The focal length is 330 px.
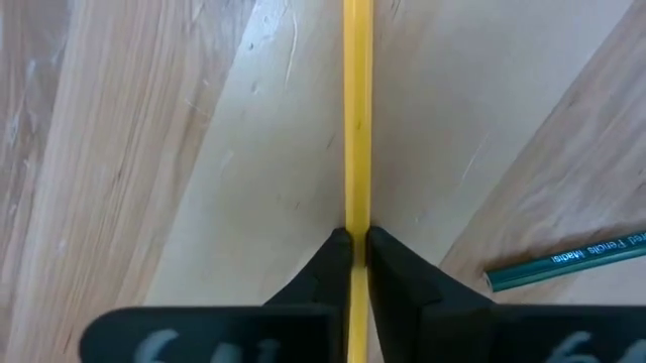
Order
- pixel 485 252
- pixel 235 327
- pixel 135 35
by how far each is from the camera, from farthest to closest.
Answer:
pixel 485 252, pixel 135 35, pixel 235 327

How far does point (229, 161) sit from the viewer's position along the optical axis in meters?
0.101

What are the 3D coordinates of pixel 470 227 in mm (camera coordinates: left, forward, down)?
(-47, 107, 14)

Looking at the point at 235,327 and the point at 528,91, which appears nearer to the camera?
the point at 235,327

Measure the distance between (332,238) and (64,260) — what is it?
0.320ft

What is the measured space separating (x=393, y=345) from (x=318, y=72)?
0.073 meters

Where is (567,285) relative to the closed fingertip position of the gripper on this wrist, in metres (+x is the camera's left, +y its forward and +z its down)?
(-0.074, 0.004, 0.016)

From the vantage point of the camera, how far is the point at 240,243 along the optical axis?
111 millimetres

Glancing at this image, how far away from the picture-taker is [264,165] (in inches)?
4.00

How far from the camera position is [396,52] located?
0.090 m

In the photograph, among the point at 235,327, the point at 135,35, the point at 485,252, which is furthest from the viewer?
the point at 485,252

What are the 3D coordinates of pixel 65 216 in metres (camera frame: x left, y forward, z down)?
(0.088, 0.109, 0.011)

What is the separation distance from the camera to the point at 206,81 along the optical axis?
0.094m

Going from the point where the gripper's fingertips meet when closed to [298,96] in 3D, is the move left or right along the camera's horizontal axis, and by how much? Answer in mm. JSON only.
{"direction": "left", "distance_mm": 18}

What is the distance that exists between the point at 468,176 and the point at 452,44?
0.129 ft

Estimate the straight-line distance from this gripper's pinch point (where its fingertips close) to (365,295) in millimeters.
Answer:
19

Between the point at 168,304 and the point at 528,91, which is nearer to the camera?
the point at 528,91

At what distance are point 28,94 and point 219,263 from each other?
77mm

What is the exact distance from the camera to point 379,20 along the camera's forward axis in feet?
0.287

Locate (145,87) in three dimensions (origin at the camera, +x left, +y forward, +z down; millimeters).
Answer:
(53, 95, -28)

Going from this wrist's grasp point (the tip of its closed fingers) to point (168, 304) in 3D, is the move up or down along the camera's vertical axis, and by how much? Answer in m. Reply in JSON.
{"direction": "down", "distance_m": 0.025}

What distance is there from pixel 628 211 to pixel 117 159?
6.43 inches

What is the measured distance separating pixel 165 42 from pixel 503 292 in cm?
13.5

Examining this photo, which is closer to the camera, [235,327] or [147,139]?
[235,327]

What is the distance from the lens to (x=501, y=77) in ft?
0.300

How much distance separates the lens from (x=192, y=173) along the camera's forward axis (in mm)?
103

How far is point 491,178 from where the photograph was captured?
3.99 inches
